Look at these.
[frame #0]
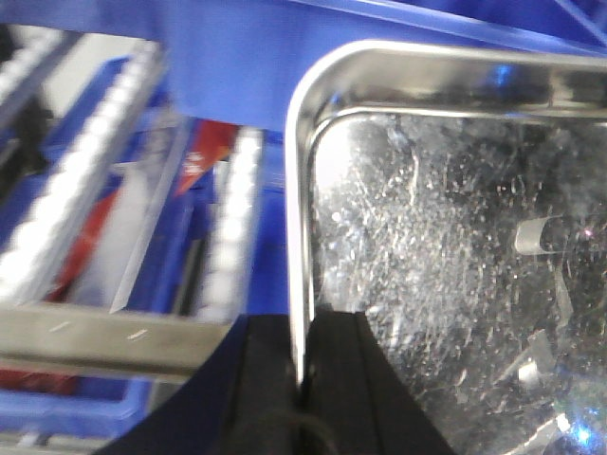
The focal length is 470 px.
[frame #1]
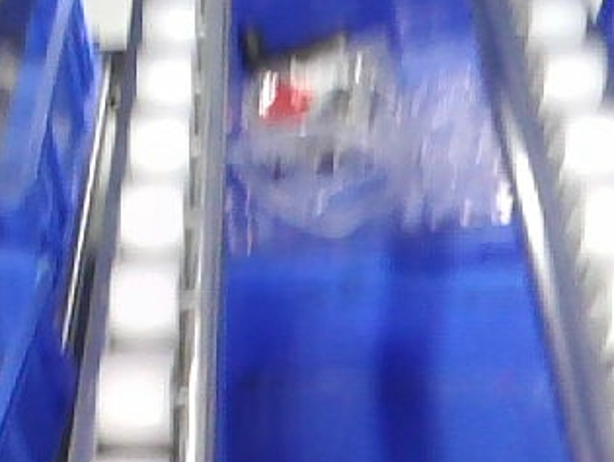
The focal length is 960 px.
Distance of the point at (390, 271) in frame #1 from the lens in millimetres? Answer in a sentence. The distance between the lens and the point at (390, 271) in frame #1 is 849 mm.
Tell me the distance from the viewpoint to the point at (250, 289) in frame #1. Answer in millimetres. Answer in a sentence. In camera coordinates, the point at (250, 289) in frame #1 has a depth of 850 mm.
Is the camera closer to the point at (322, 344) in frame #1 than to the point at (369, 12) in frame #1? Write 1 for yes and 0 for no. 1
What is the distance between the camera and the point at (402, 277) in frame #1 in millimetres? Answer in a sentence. Seen from the camera, the point at (402, 277) in frame #1 lies at a depth of 850 mm.
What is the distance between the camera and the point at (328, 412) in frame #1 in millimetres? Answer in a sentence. The photo places the point at (328, 412) in frame #1 at a depth of 876 mm.
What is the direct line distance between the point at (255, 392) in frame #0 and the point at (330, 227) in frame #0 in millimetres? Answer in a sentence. Measured point to point, the point at (255, 392) in frame #0 and the point at (330, 227) in frame #0 are 93 mm apart.
